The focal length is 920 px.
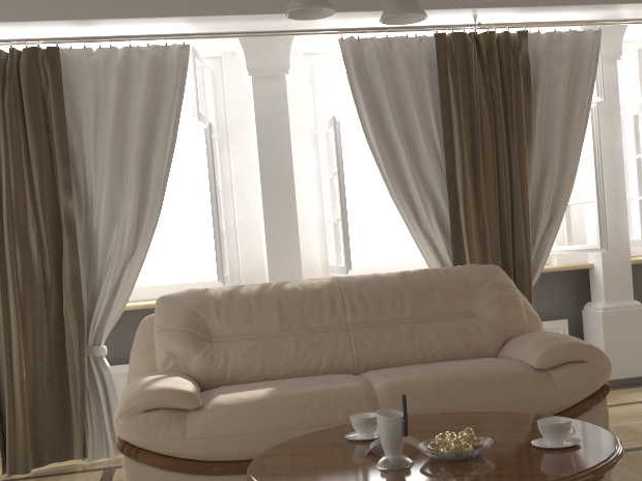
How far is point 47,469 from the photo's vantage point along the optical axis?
491 cm

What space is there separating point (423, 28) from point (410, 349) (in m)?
1.92

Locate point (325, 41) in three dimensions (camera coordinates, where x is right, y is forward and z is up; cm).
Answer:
(3, 570, 122)

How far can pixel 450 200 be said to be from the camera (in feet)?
17.0

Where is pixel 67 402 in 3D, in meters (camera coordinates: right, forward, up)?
(-1.35, 4.98, -0.87)

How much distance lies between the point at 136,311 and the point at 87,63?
155 centimetres

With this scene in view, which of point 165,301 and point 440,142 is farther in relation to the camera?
point 440,142

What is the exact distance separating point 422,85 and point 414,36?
28 centimetres

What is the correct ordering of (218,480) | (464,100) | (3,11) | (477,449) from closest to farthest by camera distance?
(477,449), (218,480), (3,11), (464,100)

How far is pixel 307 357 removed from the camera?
4246mm

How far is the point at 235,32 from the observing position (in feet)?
16.5

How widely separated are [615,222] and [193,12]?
2.89 metres

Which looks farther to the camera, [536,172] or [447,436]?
[536,172]

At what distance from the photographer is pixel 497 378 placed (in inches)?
152

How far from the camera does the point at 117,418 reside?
3623mm

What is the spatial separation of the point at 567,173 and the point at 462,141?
28.2 inches

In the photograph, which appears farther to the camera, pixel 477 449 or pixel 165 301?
pixel 165 301

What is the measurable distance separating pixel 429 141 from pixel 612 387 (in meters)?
1.98

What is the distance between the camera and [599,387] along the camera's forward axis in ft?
12.8

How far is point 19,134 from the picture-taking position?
4875 mm

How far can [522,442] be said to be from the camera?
2826mm

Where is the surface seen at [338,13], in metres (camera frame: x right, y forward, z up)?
(0.10, 5.04, 1.23)

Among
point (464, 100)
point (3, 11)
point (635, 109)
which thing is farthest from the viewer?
point (635, 109)
